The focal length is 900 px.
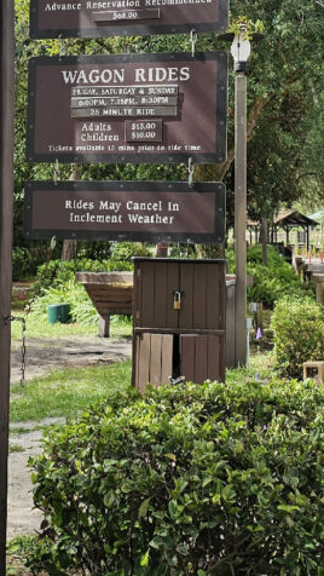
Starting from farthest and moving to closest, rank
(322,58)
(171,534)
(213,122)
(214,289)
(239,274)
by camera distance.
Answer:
(322,58)
(239,274)
(214,289)
(213,122)
(171,534)

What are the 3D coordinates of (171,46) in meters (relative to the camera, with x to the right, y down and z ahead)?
(0.17, -4.05, 14.88)

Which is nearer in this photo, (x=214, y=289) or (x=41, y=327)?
(x=214, y=289)

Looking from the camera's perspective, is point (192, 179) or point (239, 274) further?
point (239, 274)

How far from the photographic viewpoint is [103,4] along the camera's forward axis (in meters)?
3.50

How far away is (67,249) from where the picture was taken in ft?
68.1

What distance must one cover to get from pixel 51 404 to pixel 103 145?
193 inches

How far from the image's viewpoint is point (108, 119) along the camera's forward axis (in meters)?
3.58

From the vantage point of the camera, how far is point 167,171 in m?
18.3

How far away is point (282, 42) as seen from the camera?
17277mm

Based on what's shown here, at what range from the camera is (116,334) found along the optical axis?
45.4ft

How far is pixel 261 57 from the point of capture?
1750 cm

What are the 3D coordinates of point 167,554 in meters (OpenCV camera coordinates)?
(0.01, 0.71, 2.56)

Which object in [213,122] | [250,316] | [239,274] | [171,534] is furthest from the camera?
[250,316]

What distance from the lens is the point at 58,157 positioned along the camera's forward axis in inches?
142

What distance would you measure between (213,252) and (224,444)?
47.0ft

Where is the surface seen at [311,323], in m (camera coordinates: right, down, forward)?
(1.57, 0.36, 9.83)

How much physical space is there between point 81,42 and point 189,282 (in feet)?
12.5

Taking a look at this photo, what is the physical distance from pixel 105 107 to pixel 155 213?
0.47m

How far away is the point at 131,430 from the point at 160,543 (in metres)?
0.41

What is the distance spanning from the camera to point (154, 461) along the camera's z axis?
273 cm

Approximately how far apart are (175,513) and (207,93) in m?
1.64

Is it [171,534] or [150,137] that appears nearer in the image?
[171,534]
